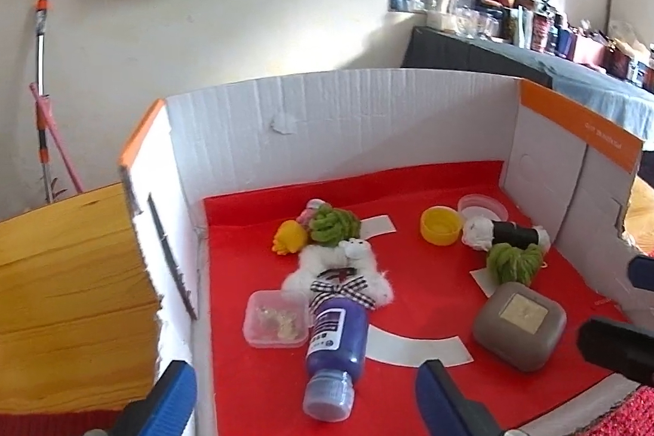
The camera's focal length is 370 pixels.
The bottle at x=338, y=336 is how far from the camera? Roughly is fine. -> about 16cm
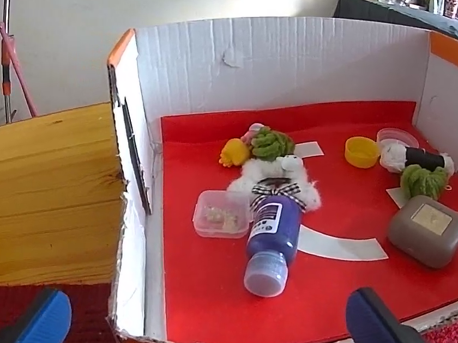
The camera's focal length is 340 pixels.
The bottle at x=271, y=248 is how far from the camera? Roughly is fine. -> about 17cm
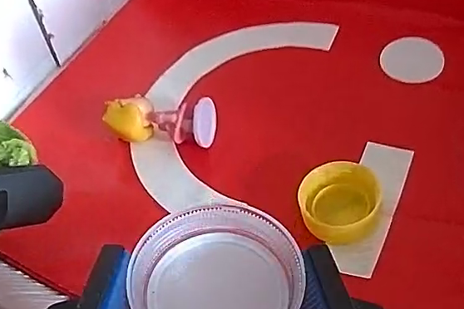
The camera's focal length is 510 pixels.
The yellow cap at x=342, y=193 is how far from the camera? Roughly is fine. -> about 19cm
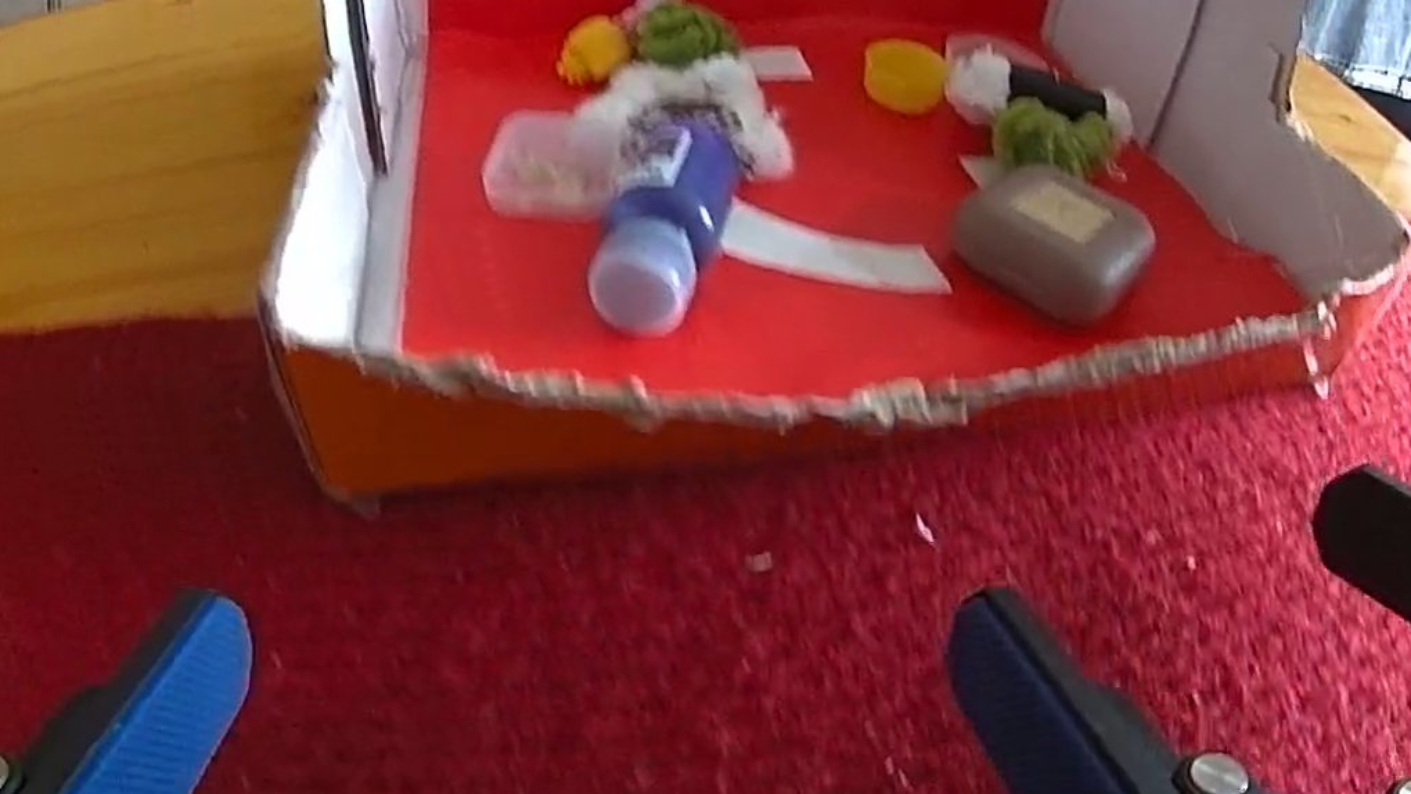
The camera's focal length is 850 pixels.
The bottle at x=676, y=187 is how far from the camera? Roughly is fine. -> about 18cm
